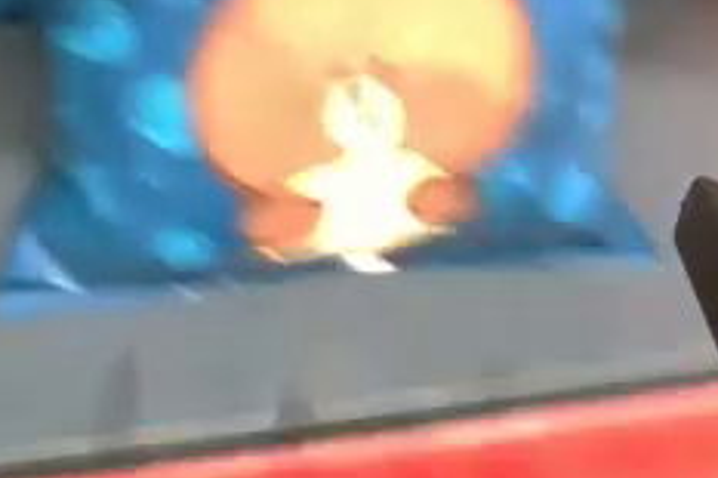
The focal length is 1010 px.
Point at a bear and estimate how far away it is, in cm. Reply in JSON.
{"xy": [362, 78], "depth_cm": 25.1}
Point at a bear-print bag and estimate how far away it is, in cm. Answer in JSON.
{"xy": [334, 7], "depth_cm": 24.2}
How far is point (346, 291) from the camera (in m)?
0.314
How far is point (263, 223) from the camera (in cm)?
27.3
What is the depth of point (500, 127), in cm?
26.3
